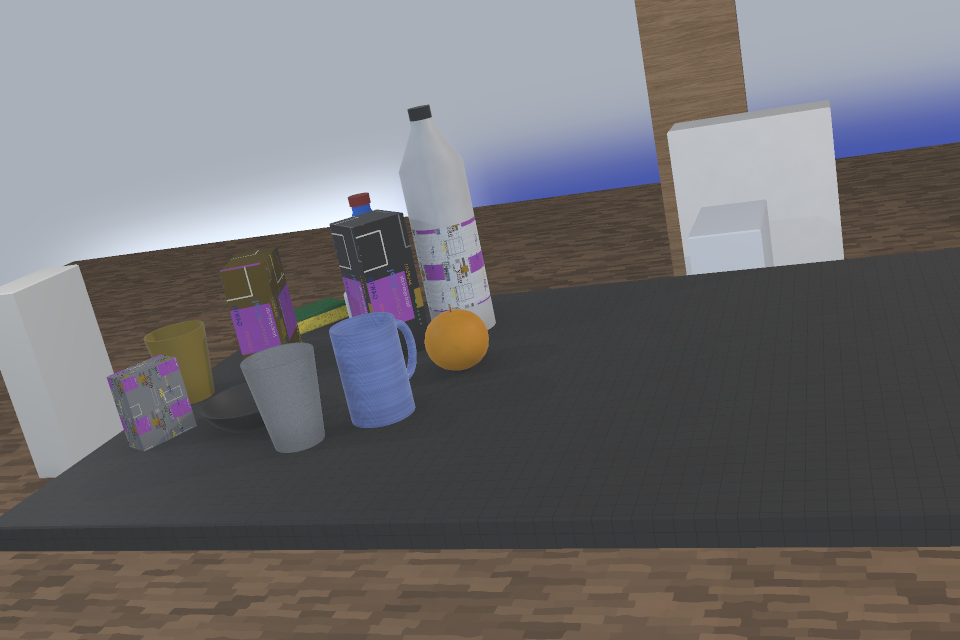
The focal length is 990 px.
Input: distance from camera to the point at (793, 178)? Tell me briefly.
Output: Close to 2.76 m.
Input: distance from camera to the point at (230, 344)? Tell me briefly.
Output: Close to 4.17 m.
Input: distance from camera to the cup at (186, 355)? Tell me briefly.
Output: Close to 1.28 m.
